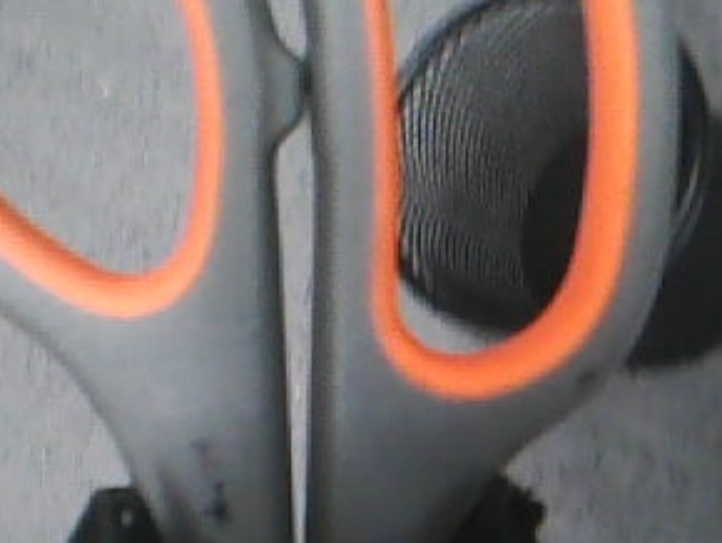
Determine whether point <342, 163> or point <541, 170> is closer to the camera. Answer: point <342, 163>
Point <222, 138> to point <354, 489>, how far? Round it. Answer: around 3 cm
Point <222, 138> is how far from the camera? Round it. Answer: around 10 cm
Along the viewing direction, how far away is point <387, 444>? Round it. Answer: around 11 cm
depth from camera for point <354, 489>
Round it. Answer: around 11 cm
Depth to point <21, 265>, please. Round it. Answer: around 10 cm
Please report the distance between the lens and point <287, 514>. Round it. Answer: around 11 cm
